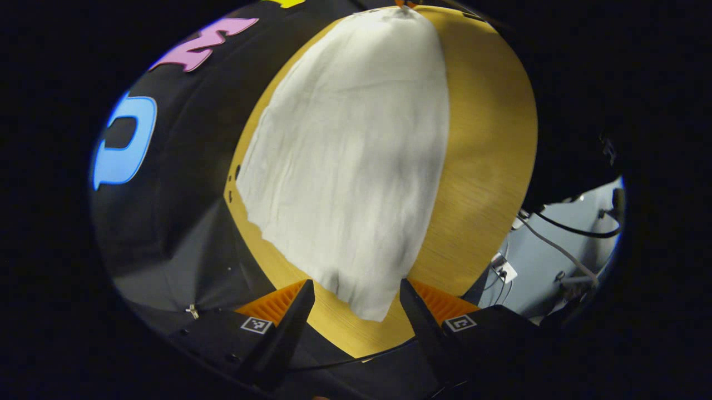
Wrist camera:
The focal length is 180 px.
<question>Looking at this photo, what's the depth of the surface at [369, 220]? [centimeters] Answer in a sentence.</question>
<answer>Along the camera's viewing axis, the surface at [369, 220] is 18.2 cm out.</answer>
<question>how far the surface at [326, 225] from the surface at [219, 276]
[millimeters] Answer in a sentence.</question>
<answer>The surface at [326, 225] and the surface at [219, 276] are 610 mm apart.</answer>
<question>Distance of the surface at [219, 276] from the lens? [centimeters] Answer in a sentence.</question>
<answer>The distance from the camera to the surface at [219, 276] is 47.1 cm.</answer>
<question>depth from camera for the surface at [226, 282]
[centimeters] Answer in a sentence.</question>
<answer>Looking through the camera, the surface at [226, 282] is about 48.0 cm away.</answer>
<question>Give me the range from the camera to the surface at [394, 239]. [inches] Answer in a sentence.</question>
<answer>Seen from the camera, the surface at [394, 239] lies at a depth of 6.5 in.</answer>
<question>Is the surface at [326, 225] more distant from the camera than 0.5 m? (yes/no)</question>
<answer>No.</answer>
